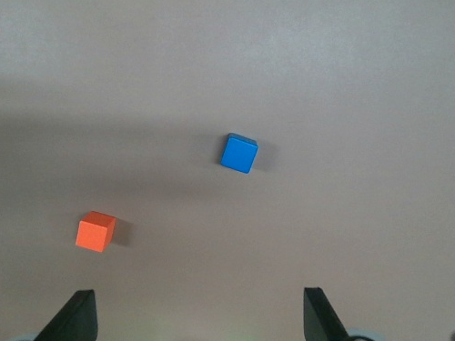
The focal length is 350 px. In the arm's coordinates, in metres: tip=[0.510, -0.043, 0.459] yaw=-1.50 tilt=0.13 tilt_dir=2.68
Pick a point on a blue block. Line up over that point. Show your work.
Blue block: at (240, 153)
Going straight down, the gripper lands at: (231, 144)
Error right in the picture ≈ 0.015 m
Error up in the picture ≈ -0.013 m
Picture right, in the arm's axes = (cos(yaw), sin(yaw)) = (cos(-1.50), sin(-1.50)) = (0.071, -0.997)
Picture up, in the arm's axes = (-sin(yaw), cos(yaw)) = (0.997, 0.071)
Move = error right × picture right + error up × picture up = 0.015 × (0.071, -0.997) + (-0.013) × (0.997, 0.071) = (-0.012, -0.016) m
New position = tip + move = (0.510, -0.043) + (-0.012, -0.016) = (0.498, -0.059) m
Distance to move = √((-0.012)² + (-0.016)²) = 0.02000 m
Lined up already (within 0.02 m)? 0.02000 ≥ 0.02, so no
